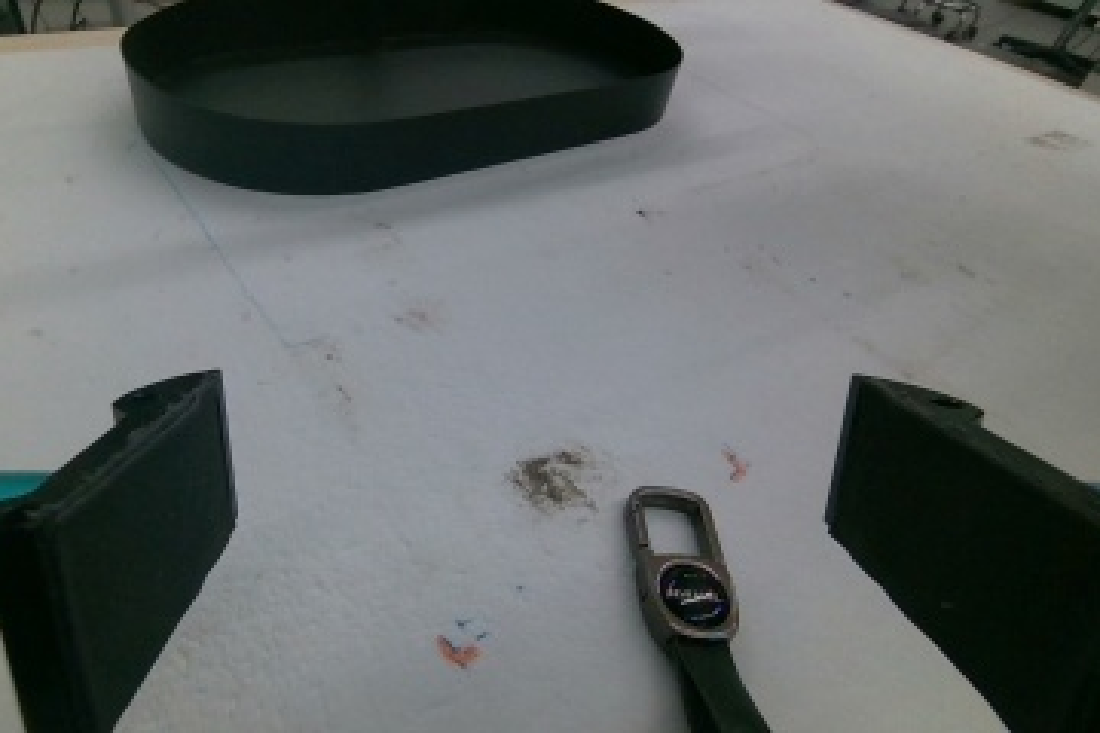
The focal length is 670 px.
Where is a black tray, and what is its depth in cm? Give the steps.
Location: (304, 96)
Edges: (135, 97), (667, 97)
Apparent size = 667 - 135 = 532 px
True size ≈ 25.2 cm
Distance = focal length * true size / apparent size = 670 * 25.2 / 532 = 31.7 cm
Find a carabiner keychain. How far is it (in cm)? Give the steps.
Location: (682, 581)
Edges: (645, 624), (734, 602)
Apparent size = sqrt((734 - 645)^2 + (624 - 602)^2) = 92 px
True size ≈ 2.1 cm
Distance = focal length * true size / apparent size = 670 * 2.1 / 92 = 15.3 cm
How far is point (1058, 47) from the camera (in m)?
2.48
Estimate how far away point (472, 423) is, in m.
0.19
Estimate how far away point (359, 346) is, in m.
0.21
